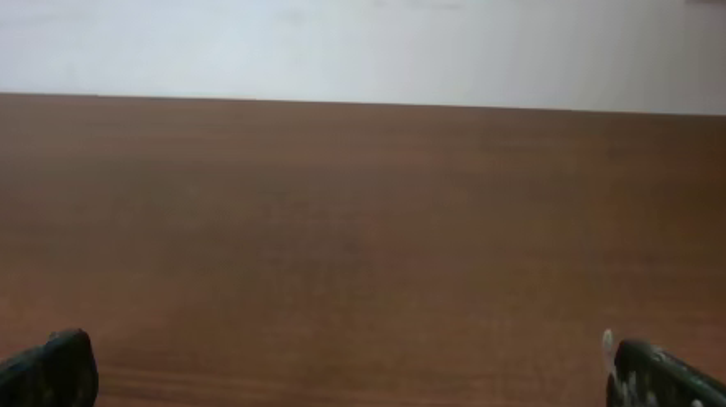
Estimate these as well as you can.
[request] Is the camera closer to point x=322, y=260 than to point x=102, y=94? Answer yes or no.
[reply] yes
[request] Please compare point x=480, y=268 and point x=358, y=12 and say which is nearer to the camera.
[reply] point x=480, y=268
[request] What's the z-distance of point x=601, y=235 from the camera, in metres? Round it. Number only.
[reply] 0.41
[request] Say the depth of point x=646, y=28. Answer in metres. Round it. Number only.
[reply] 0.56
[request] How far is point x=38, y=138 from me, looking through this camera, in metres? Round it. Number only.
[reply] 0.52
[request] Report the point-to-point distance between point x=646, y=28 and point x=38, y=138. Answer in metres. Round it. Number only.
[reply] 0.64
